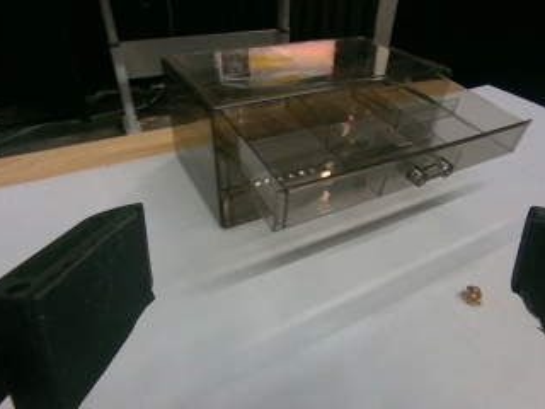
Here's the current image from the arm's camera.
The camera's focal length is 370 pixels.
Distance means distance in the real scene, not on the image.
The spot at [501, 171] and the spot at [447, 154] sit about 19.7 cm from each other.
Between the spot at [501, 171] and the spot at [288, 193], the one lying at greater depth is the spot at [501, 171].
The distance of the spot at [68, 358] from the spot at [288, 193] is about 14.4 cm.
